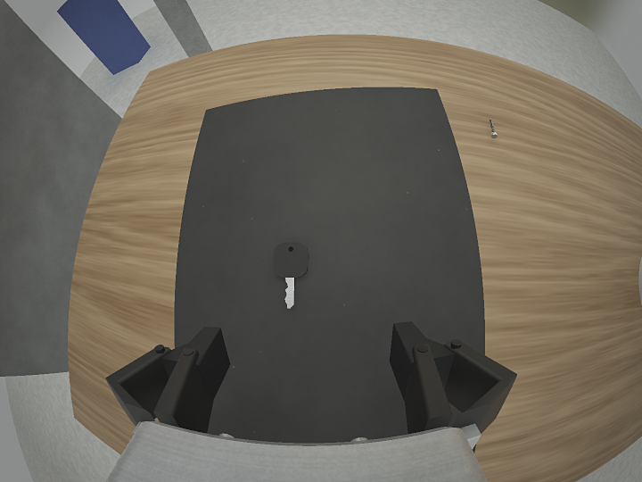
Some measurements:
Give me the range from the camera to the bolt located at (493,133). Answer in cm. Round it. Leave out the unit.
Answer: 20
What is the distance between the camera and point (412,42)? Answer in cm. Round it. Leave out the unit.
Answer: 25
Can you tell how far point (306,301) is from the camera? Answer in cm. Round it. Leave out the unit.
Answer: 19
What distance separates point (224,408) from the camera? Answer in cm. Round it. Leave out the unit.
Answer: 17
